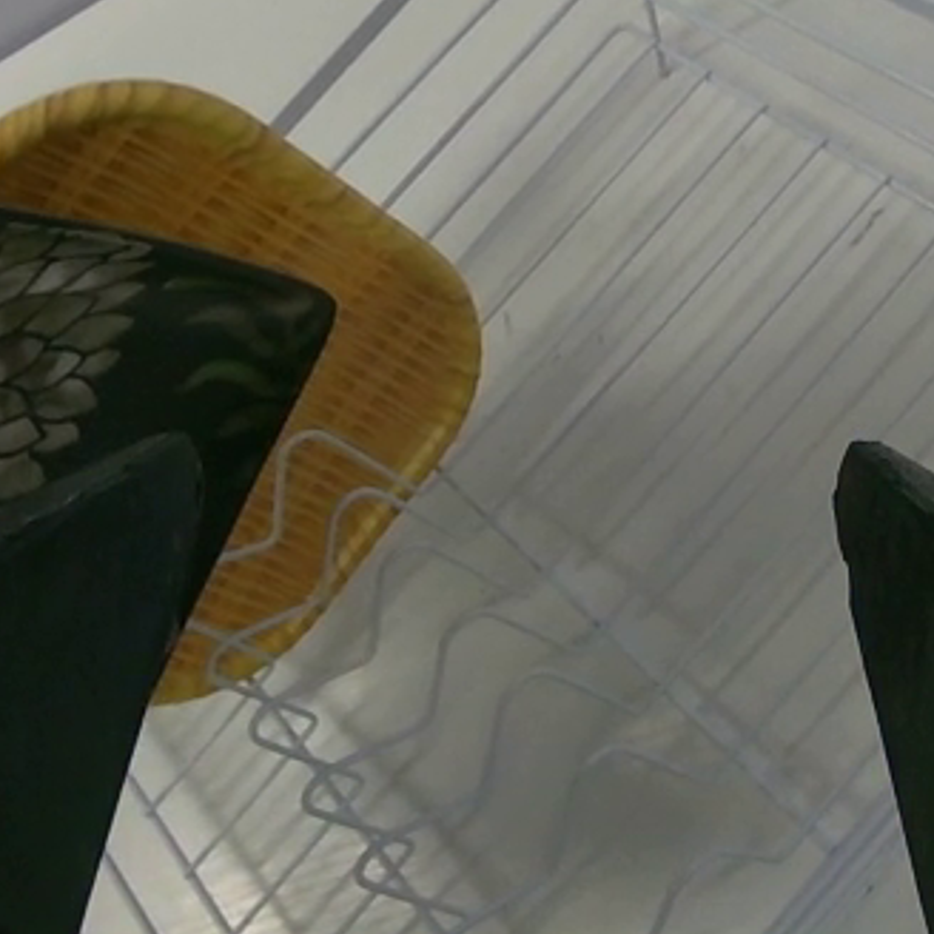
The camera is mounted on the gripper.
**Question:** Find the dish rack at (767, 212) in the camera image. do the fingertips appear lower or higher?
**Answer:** lower

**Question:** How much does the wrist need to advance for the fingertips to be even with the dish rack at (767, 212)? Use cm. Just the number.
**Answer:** 24.0

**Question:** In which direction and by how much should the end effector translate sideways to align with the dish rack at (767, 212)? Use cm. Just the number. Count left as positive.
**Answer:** -8.9

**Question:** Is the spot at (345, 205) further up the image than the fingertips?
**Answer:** yes

